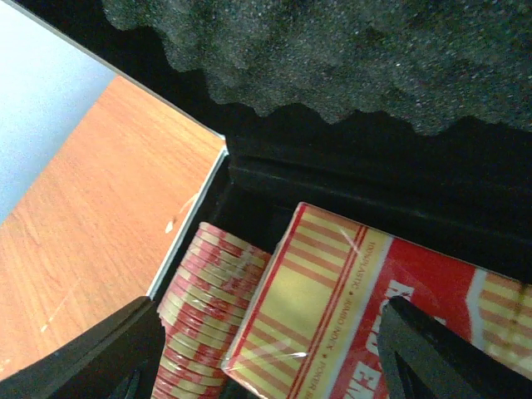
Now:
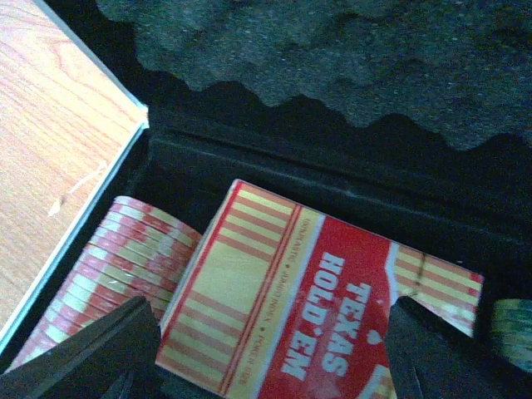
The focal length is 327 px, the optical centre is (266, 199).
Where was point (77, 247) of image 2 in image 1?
[175, 266]
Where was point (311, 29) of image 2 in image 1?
[339, 51]
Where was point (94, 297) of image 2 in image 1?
[181, 313]
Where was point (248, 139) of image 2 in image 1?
[312, 159]
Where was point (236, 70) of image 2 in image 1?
[293, 93]
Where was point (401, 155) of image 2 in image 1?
[485, 164]
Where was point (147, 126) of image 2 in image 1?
[227, 153]
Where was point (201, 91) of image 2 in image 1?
[268, 116]
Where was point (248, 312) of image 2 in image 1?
[311, 338]
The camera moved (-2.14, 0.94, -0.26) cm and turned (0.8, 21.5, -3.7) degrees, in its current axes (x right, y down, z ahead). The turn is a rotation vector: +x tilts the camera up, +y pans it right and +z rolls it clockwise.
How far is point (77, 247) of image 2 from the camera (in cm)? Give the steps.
Same point in image 1: (175, 266)
Lens distortion: small
Without the rotation = (175, 266) rotated by (-0.8, -21.5, 3.7) degrees = (13, 274)
Parallax in x = 13 - 77 = -64 px
Pixels from centre = 13 - 266 = -253 px
Depth = (focal length · move right - pixels from centre · move ahead) / parallax = (327 · (-2.14) - (-253) · (-0.26)) / (-64) = (-699.78 - 65.78) / (-64) = -765.56 / (-64) = 12.0 cm
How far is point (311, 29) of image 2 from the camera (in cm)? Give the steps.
Same point in image 1: (339, 51)
Lens distortion: small
Without the rotation = (339, 51) rotated by (-0.8, -21.5, 3.7) degrees = (224, 60)
Parallax in x = 224 - 311 = -87 px
Pixels from centre = 224 - 266 = -42 px
Depth = (focal length · move right - pixels from centre · move ahead) / parallax = (327 · (-2.14) - (-42) · (-0.26)) / (-87) = (-699.78 - 10.92) / (-87) = -710.7 / (-87) = 8.2 cm
